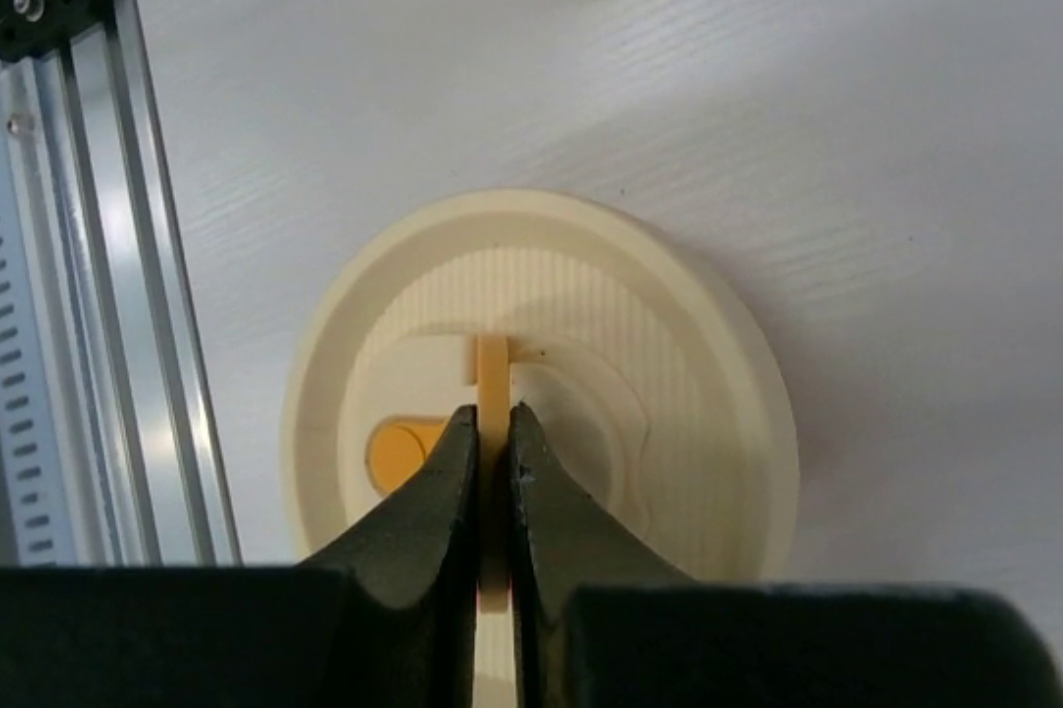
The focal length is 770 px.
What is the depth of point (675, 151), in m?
0.236
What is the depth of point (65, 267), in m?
0.343
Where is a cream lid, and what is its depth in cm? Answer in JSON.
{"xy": [669, 393], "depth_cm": 15.2}
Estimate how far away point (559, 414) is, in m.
0.154
